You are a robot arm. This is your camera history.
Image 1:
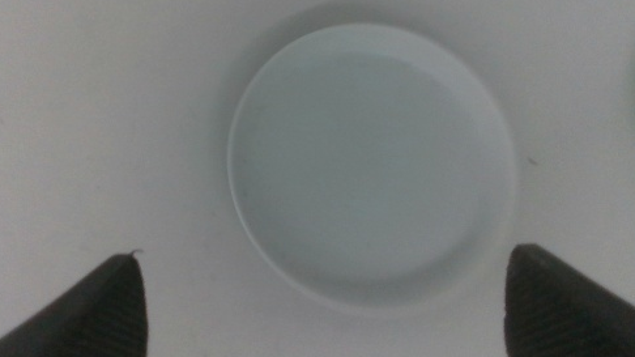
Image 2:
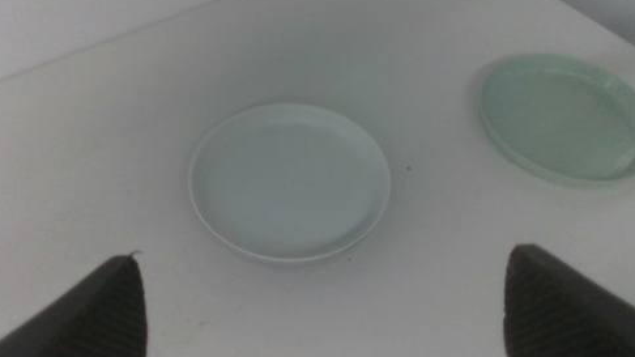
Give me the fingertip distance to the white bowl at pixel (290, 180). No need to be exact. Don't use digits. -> Four hundred forty-nine millimetres
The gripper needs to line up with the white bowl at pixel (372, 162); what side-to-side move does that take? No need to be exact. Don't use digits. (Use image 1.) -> Right: forty-one millimetres
